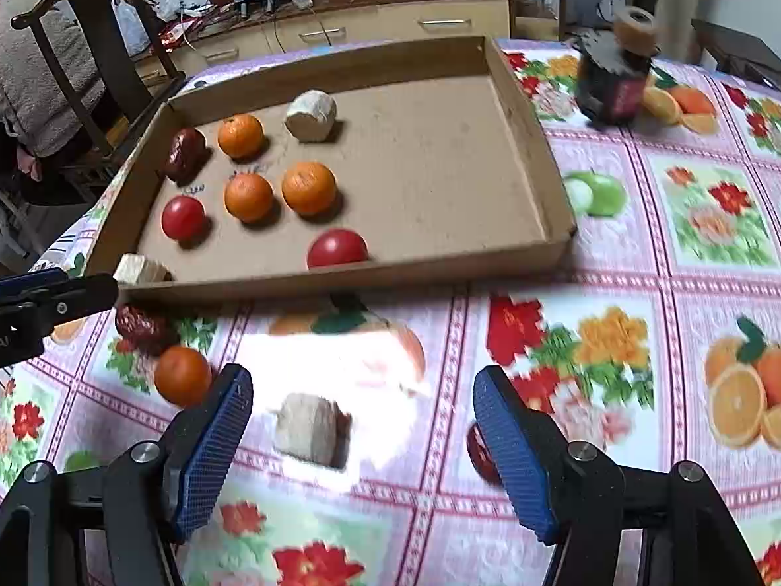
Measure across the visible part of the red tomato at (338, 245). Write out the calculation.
Physical span ≈ 3.0 cm
Edge pixels: (308, 250), (364, 242)
Span in the image = √((364 − 308)² + (250 − 242)²) = 57 px
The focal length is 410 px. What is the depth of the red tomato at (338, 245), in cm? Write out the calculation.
Distance from the camera = focal length × physical span / span in the image = 410 × 3.0 / 57 = 21.6 cm
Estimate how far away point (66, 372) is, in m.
0.235
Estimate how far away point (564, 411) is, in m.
0.164
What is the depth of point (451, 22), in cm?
152.5
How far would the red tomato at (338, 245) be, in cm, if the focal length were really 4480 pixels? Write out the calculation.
Distance from the camera = focal length × physical span / span in the image = 4480 × 3.0 / 57 = 235.8 cm
